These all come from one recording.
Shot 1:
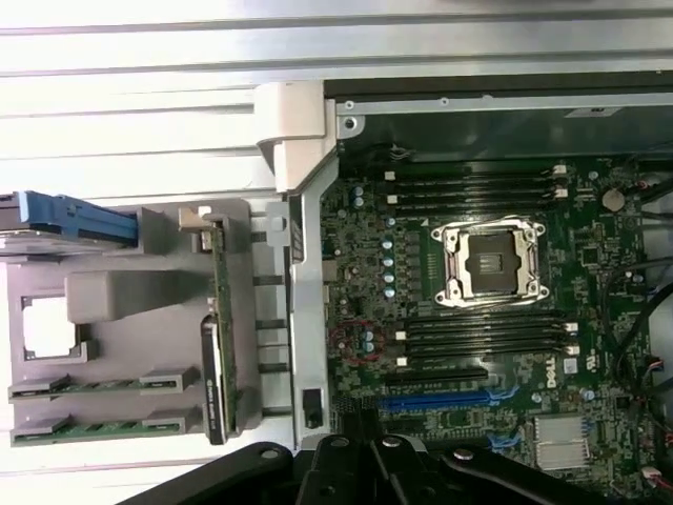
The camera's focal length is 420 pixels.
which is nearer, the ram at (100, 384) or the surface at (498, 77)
the surface at (498, 77)
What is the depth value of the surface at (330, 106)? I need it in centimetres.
21.5cm
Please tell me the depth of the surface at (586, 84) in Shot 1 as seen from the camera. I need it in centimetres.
22.0cm
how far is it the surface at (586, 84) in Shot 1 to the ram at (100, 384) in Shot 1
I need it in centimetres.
41.7cm
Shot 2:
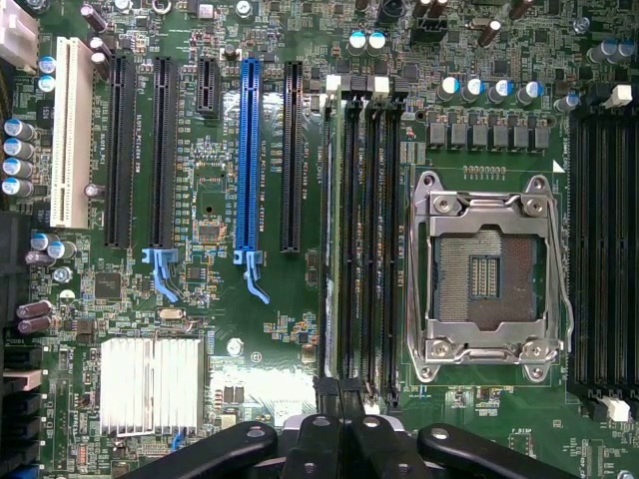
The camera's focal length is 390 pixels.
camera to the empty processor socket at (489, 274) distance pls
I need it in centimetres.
19.2cm
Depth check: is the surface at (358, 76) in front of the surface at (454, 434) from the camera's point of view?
no
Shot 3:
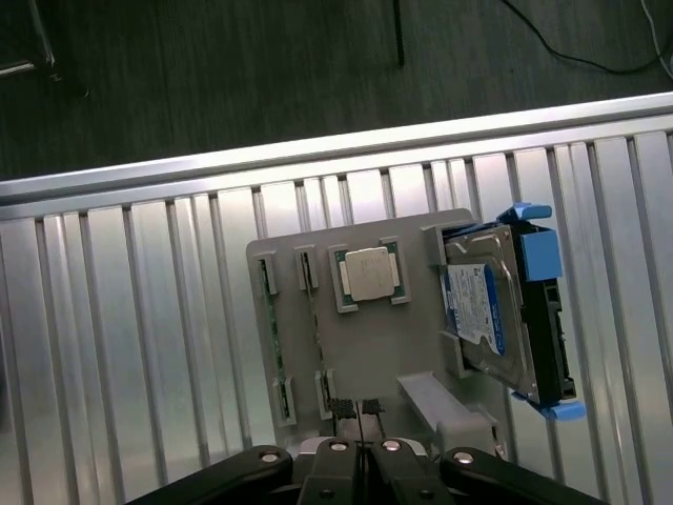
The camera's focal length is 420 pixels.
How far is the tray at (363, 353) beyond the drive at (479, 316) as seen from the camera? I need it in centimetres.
7.9cm
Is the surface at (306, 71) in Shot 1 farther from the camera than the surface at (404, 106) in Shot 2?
yes
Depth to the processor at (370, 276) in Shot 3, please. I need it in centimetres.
35.8cm
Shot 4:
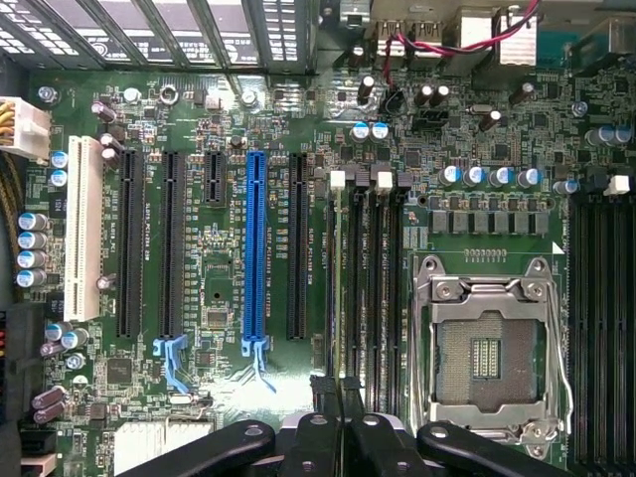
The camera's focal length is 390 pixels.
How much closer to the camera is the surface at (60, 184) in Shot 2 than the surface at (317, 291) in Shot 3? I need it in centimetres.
19.4cm
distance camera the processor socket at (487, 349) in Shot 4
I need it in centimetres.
19.6cm
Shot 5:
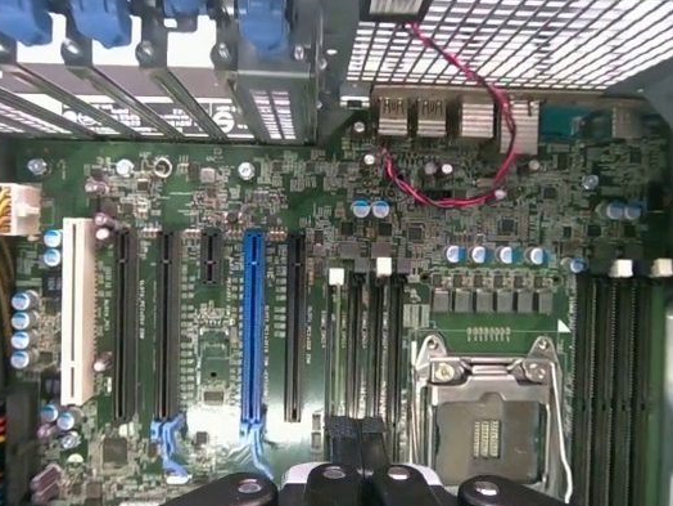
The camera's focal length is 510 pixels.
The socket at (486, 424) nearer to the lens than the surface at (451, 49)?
no
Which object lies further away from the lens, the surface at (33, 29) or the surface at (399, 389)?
the surface at (399, 389)
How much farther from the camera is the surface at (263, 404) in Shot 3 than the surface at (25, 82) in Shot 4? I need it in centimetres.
17.7cm
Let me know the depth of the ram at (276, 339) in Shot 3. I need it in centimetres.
35.9cm
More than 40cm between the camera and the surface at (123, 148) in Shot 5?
no
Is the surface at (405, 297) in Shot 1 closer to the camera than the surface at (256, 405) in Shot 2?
no
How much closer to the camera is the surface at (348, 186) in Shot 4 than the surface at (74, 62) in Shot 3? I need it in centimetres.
101.6cm
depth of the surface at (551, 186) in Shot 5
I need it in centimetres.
25.3cm
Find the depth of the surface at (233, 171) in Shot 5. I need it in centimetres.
24.5cm
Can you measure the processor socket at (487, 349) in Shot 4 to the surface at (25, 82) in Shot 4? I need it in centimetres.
26.7cm
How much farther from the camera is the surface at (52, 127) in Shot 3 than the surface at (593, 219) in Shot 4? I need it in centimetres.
99.6cm
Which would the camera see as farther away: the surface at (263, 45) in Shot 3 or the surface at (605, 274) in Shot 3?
the surface at (263, 45) in Shot 3
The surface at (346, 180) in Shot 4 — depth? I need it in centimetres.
19.2cm
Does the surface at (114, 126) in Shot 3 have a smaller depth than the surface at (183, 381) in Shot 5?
no
